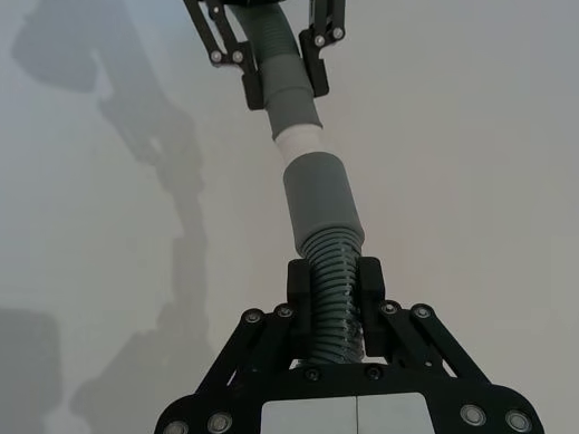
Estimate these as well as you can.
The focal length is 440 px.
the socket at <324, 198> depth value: 17.8 centimeters
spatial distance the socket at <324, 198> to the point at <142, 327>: 14.8 centimeters
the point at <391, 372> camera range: 11.2 centimeters
